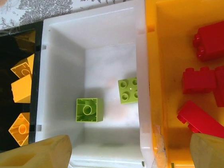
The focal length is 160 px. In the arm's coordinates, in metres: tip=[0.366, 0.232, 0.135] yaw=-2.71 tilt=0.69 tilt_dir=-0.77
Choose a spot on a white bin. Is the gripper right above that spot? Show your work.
White bin: at (92, 30)
Going straight down, the gripper lands at: (144, 133)
Gap right in the picture ≈ -0.063 m
Gap up in the picture ≈ 0.116 m
Picture right, in the arm's axes = (cos(yaw), sin(yaw)) = (cos(-2.71), sin(-2.71)) = (-0.908, -0.418)
Picture up, in the arm's axes = (-sin(yaw), cos(yaw)) = (0.418, -0.908)
Move = gap right × picture right + gap up × picture up = -0.063 × (-0.908, -0.418) + 0.116 × (0.418, -0.908) = (0.106, -0.079) m
Goal = tip + move = (0.366, 0.232) + (0.106, -0.079) = (0.472, 0.153) m
Distance to move = √(0.106² + (-0.079)²) = 0.132 m
Lined up (within 0.02 m)? 0.132 ≥ 0.02, so no
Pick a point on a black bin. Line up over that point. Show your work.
Black bin: at (6, 106)
Going straight down, the gripper lands at: (144, 133)
Gap right in the picture ≈ -0.227 m
Gap up in the picture ≈ 0.031 m
Picture right, in the arm's axes = (cos(yaw), sin(yaw)) = (cos(-2.71), sin(-2.71)) = (-0.908, -0.418)
Picture up, in the arm's axes = (-sin(yaw), cos(yaw)) = (0.418, -0.908)
Move = gap right × picture right + gap up × picture up = -0.227 × (-0.908, -0.418) + 0.031 × (0.418, -0.908) = (0.219, 0.067) m
Goal = tip + move = (0.366, 0.232) + (0.219, 0.067) = (0.585, 0.299) m
Distance to move = √(0.219² + 0.067²) = 0.229 m
Lined up already (within 0.02 m)? 0.229 ≥ 0.02, so no
